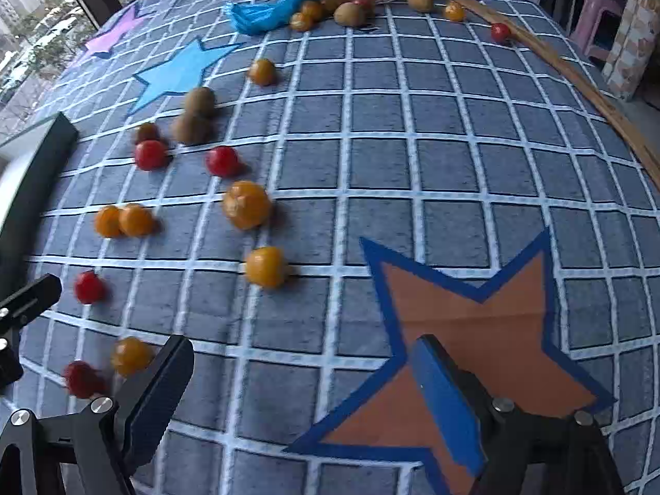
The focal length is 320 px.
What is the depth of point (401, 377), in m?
0.12
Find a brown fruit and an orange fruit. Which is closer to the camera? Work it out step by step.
Brown fruit: pixel (189, 129), depth ≈ 19.2 cm
Orange fruit: pixel (247, 206), depth ≈ 15.2 cm
Compare the depths: 15.2 < 19.2
Closer to the camera: orange fruit
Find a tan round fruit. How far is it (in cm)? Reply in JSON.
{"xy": [350, 14], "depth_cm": 22.1}
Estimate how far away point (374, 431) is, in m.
0.12
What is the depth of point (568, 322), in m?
0.11
